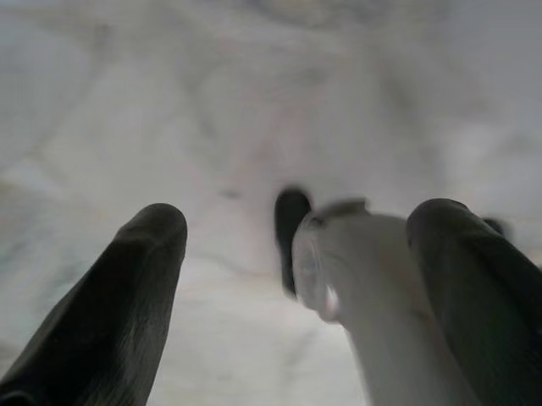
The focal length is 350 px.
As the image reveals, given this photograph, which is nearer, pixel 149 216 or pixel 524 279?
pixel 524 279

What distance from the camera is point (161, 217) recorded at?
0.293ft

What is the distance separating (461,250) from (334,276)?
0.108 m

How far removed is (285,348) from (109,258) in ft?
2.031

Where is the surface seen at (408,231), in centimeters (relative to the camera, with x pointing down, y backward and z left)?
(0.9, -10.3, -4.0)

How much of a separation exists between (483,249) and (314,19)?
1.945ft

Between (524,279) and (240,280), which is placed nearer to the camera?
(524,279)

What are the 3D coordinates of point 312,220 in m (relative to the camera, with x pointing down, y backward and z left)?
(0.015, -0.290, -0.033)

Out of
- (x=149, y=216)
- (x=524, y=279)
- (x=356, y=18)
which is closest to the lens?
(x=524, y=279)

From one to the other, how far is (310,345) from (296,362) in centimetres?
4.3

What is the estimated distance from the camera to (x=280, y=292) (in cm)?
61.5

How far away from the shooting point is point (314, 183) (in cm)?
60.1

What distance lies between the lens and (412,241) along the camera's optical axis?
100 millimetres

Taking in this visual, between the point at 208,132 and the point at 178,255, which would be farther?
the point at 208,132

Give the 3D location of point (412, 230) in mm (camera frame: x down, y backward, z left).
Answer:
(8, -100, -40)

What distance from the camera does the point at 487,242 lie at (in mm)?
75

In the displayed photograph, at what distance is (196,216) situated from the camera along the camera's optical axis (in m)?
0.619

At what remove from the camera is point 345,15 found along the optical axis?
1.872 ft

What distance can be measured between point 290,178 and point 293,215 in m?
0.065

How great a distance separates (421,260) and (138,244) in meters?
0.072

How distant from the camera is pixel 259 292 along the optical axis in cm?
61.9

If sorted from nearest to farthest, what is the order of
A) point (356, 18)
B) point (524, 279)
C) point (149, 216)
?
point (524, 279)
point (149, 216)
point (356, 18)

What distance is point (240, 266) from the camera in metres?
0.618
